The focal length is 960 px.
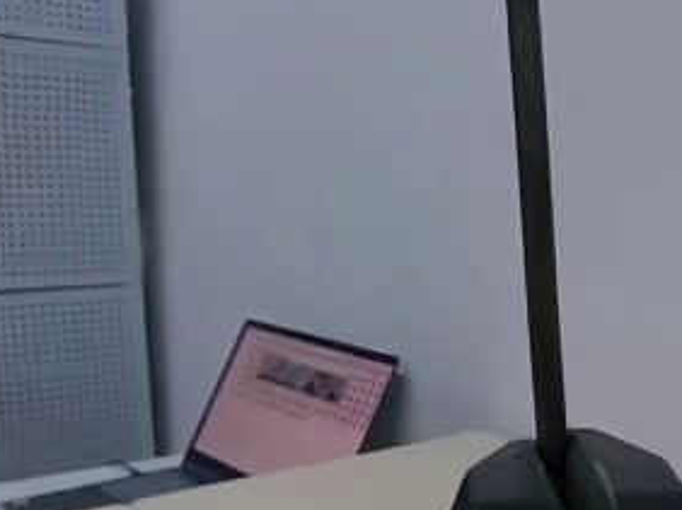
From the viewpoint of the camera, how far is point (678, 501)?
73mm

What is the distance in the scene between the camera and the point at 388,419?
104.1cm

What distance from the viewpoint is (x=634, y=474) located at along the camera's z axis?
3.11 inches

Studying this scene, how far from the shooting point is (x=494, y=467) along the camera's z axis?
0.273 ft

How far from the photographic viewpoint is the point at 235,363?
1247 millimetres
